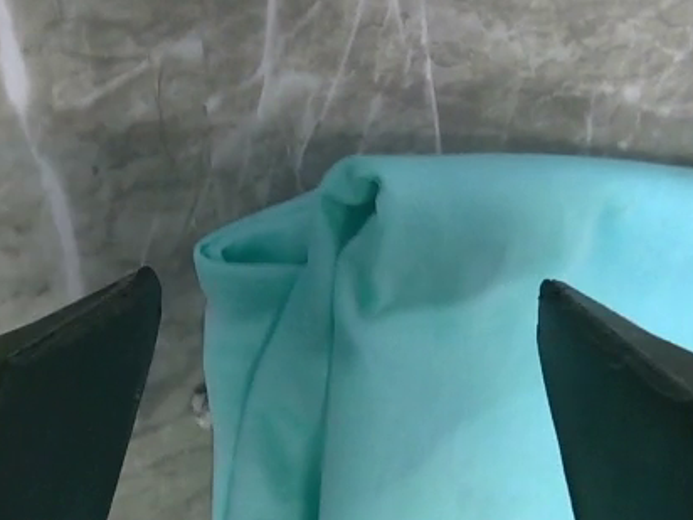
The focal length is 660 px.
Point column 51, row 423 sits 0.104 metres from the camera.
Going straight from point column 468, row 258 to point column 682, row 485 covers 0.091 metres.
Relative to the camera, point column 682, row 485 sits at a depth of 0.079 metres.
